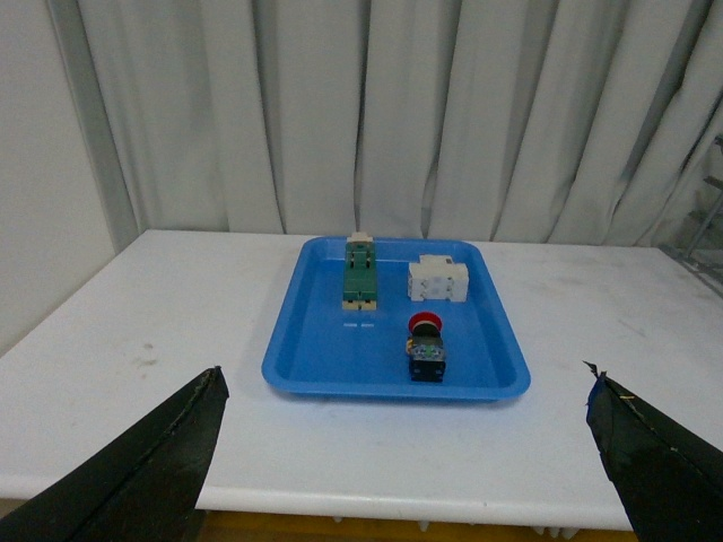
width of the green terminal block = 4.0 centimeters
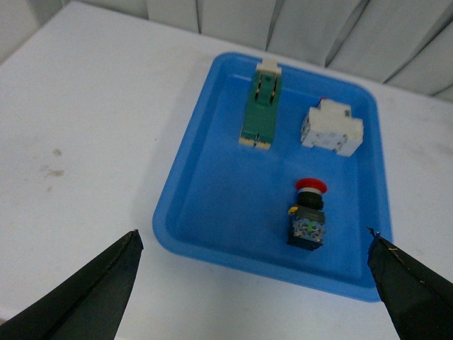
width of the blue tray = 25.4 centimeters
